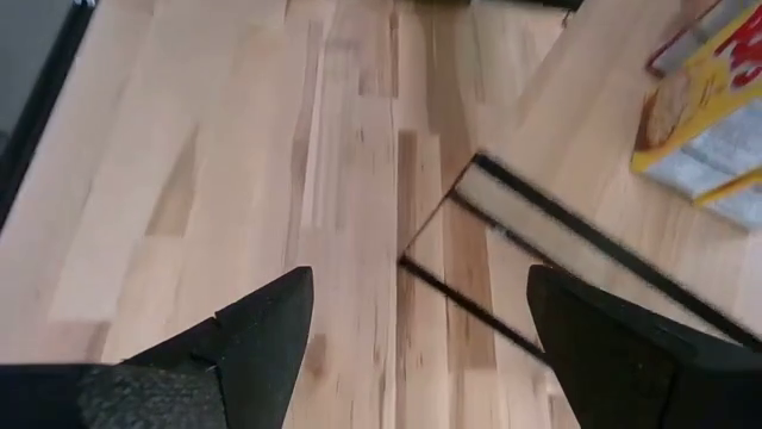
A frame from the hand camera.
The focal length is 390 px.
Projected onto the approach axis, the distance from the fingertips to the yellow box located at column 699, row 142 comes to 10.8 cm.
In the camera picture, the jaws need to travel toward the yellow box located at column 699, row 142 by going up.
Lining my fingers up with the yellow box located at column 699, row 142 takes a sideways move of 15.4 cm to the right.
